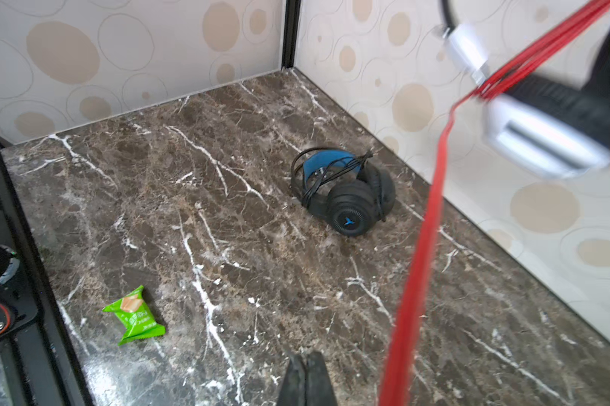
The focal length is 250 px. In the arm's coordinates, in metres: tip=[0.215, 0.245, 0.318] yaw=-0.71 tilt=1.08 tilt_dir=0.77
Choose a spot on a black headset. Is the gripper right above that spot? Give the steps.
Black headset: pixel (345, 190)
Spot straight below the gripper: (265, 398)
Gap right in the picture: about 0.109 m
Gap up in the picture: about 0.278 m
Picture right, in the arm's axes = (cos(yaw), sin(yaw)) = (cos(-0.71), sin(-0.71)) = (0.758, -0.652)
Picture up, in the arm's axes = (-sin(yaw), cos(yaw)) = (0.652, 0.758)
Move = gap right * picture right + gap up * picture up = 0.109 * (0.758, -0.652) + 0.278 * (0.652, 0.758) = (0.264, 0.140) m
New position = tip + move = (0.215, 0.245) + (0.264, 0.140) = (0.479, 0.385) m
Distance to move = sqrt(0.264^2 + 0.140^2) = 0.299 m
Lined up (within 0.02 m)? 0.299 >= 0.02, so no
